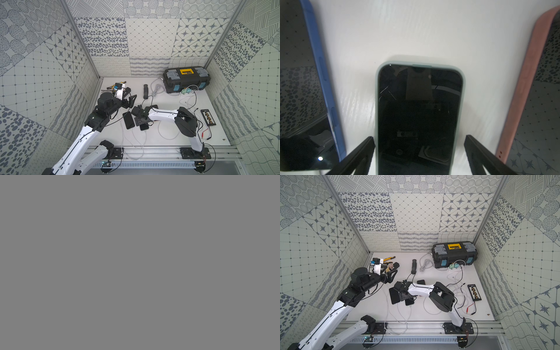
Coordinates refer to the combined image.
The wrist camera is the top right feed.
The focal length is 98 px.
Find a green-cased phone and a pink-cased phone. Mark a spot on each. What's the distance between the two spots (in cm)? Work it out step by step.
Green-cased phone: at (419, 105), depth ≈ 8.6 cm
Pink-cased phone: at (525, 98), depth ≈ 8.5 cm
Difference in the image plane ≈ 9.3 cm
Depth difference = 8.6 - 8.5 = 0.1 cm
Total distance = sqrt(difference in the image plane^2 + depth difference^2) = sqrt(9.3^2 + 0.1^2) = 9.3 cm
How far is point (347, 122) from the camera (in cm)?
9.6
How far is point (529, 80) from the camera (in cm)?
8.3
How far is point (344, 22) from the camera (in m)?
0.08
